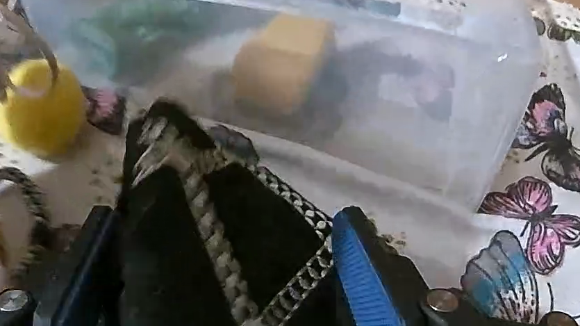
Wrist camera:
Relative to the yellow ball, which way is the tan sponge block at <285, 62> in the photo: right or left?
right
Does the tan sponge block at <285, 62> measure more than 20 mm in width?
yes
